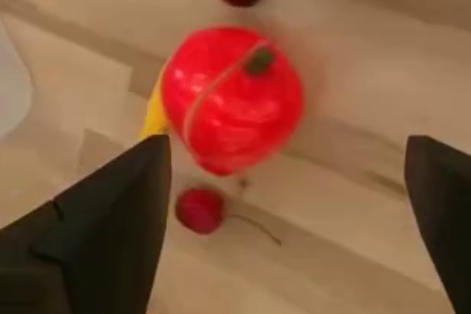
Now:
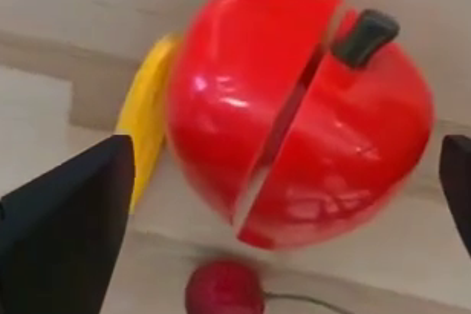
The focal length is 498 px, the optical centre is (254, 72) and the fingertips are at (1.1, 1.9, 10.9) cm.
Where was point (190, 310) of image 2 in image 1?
[177, 213]
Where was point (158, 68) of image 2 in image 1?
[167, 66]
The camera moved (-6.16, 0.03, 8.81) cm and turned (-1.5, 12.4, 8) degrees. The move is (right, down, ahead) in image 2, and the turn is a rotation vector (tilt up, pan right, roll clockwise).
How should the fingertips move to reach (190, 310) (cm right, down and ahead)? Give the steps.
Match in image 1: (177, 213)
Lens distortion: small
Corrected for the turn = (177, 213) rotated by (1.5, -12.4, -8) degrees = (83, 224)
Shift in x = 83 - 190 = -107 px
Pixels from centre = 83 - 254 = -171 px
Depth = (focal length × move right - pixels from centre × move ahead) / shift = (498 × (-6.16) - (-171) × 8.81) / (-107) = (-3067.68 - (-1506.51)) / (-107) = -1561.17 / (-107) = 14.6 cm
Right of the camera = (x - centre x) × depth / focal length = (190 - 254) × 14.6 / 498 = -1.9 cm
Down from the camera = (y - centre y) × depth / focal length = (310 - 72) × 14.6 / 498 = 7.0 cm
From the fingertips = (right, down, depth) - fingertips = (-1.9, 7.0, 14.6) - (1.1, 1.9, 10.9) = (-3.0, 5.1, 3.7) cm
Would closing now pinch that exact spot? no
